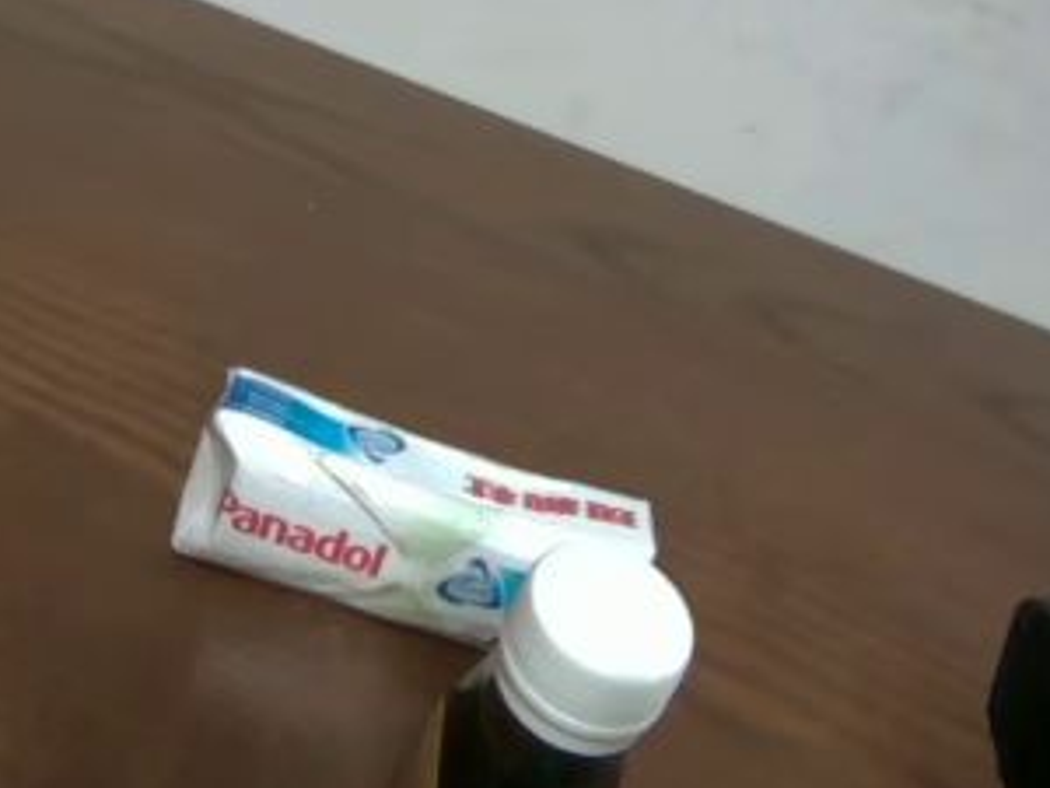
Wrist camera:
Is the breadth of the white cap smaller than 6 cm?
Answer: yep
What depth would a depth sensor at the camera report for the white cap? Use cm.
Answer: Depth: 18.3 cm.
